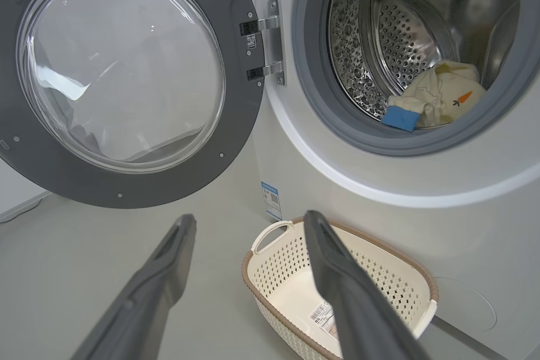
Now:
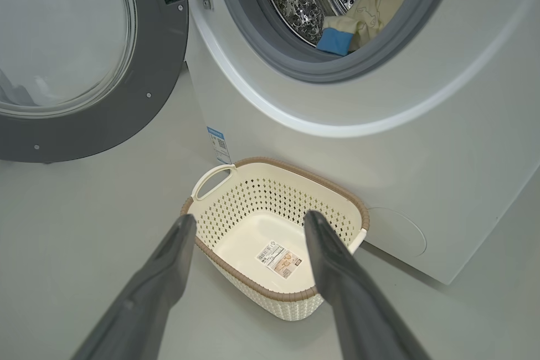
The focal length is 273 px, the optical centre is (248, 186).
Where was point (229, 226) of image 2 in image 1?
[281, 280]
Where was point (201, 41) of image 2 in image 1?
[271, 111]
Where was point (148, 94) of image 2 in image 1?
[221, 154]
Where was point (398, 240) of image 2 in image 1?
[464, 313]
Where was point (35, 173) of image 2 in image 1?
[91, 210]
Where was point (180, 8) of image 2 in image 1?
[259, 84]
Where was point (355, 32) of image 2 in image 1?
[422, 112]
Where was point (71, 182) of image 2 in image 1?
[125, 223]
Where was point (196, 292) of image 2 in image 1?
[250, 349]
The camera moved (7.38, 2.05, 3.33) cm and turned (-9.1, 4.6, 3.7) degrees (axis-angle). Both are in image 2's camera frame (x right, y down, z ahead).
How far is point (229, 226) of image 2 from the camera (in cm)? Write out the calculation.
Same point in image 1: (281, 280)
Lens distortion: small
Without the rotation = (281, 280) rotated by (9.1, -4.6, -3.7) degrees = (262, 232)
Parallax in x = 262 - 229 = 33 px
Pixels from centre = 262 - 248 = 14 px
Depth = (focal length · move right - pixels from centre · move ahead) / parallax = (273 · 7.38 - 14 · 3.33) / 33 = (2014.74 - 46.62) / 33 = 1968.12 / 33 = 59.6 cm
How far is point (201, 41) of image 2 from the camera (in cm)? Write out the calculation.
Same point in image 1: (271, 111)
Lens distortion: small
Without the rotation = (271, 111) rotated by (9.1, -4.6, -3.7) degrees = (243, 61)
Parallax in x = 243 - 201 = 42 px
Pixels from centre = 243 - 248 = -5 px
Depth = (focal length · move right - pixels from centre · move ahead) / parallax = (273 · 7.38 - (-5) · 3.33) / 42 = (2014.74 - (-16.65)) / 42 = 2031.39 / 42 = 48.4 cm
